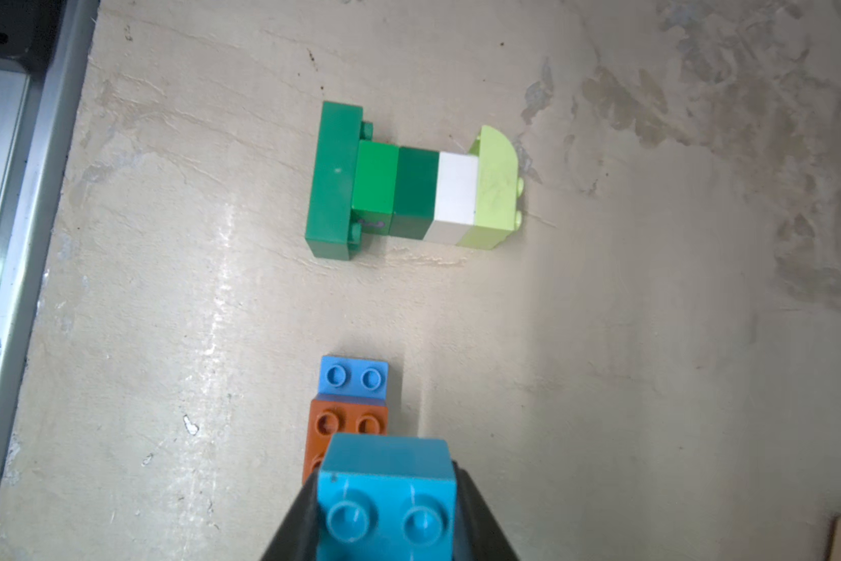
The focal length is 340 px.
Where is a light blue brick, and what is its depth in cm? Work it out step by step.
Pixel: (385, 488)
Edges: (322, 520), (453, 527)
Size in pixels = sqrt((453 - 322)**2 + (527 - 520)**2) = 131 px
True size ~ 2.9 cm
Depth = focal length * true size / size in pixels = 340 * 2.9 / 131 = 7.5 cm
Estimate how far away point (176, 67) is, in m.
0.189
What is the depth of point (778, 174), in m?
0.213
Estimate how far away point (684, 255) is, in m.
0.201
